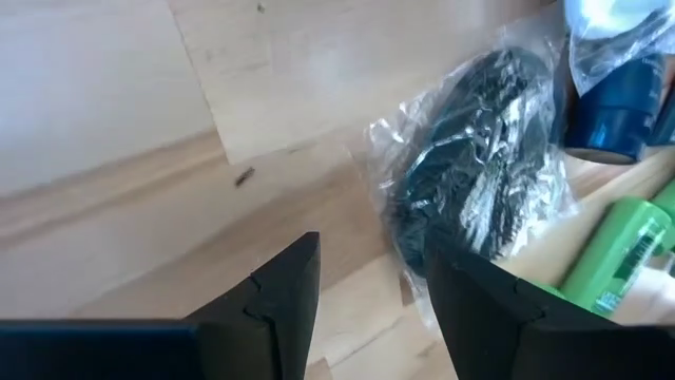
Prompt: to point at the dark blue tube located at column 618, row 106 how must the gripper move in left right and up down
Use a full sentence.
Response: The gripper is lined up with the dark blue tube located at column 618, row 106 once it moves 9.8 cm to the right and 4.2 cm up.

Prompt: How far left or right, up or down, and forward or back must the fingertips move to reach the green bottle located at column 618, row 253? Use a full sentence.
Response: To touch the green bottle located at column 618, row 253, the robot must shift its gripper 14.6 cm to the right, 4.2 cm down and 7.1 cm forward.

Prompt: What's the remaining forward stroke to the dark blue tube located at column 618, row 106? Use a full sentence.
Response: Looking down the gripper's axis, the fingertips are behind the dark blue tube located at column 618, row 106 by 3.9 cm.

